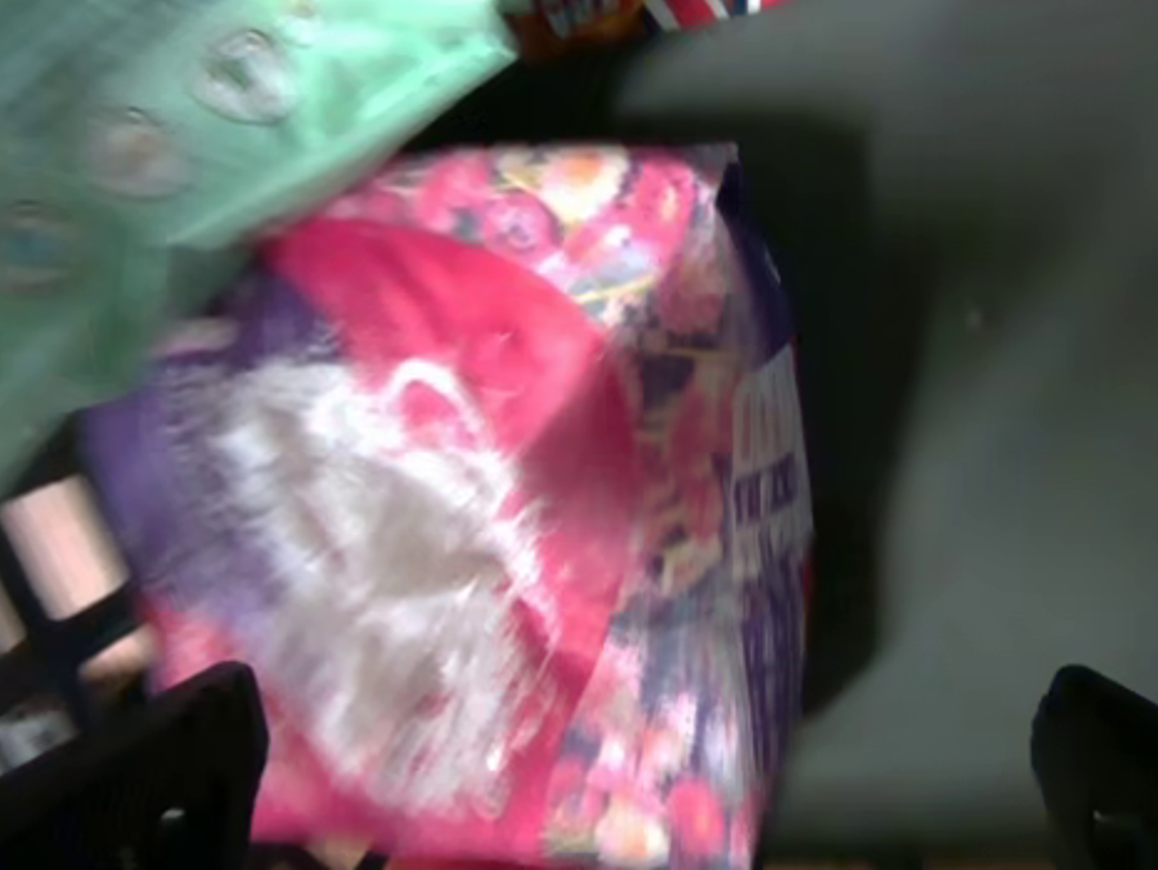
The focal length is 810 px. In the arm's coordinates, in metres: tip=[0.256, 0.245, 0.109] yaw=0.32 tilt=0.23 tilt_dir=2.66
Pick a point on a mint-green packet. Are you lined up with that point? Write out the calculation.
Mint-green packet: at (105, 120)
Going straight down, the gripper lands at: (677, 581)
Error right in the image: about -0.077 m
Error up in the image: about 0.068 m
Image right, in the arm's axes = (cos(yaw), sin(yaw)) = (cos(0.32), sin(0.32)) = (0.949, 0.315)
Image up, in the arm's axes = (-sin(yaw), cos(yaw)) = (-0.315, 0.949)
Move = error right * image right + error up * image up = -0.077 * (0.949, 0.315) + 0.068 * (-0.315, 0.949) = (-0.094, 0.040) m
New position = tip + move = (0.256, 0.245) + (-0.094, 0.040) = (0.162, 0.285) m
Distance to move = sqrt((-0.094)^2 + 0.040^2) = 0.102 m
Lined up (within 0.02 m)? 0.102 >= 0.02, so no
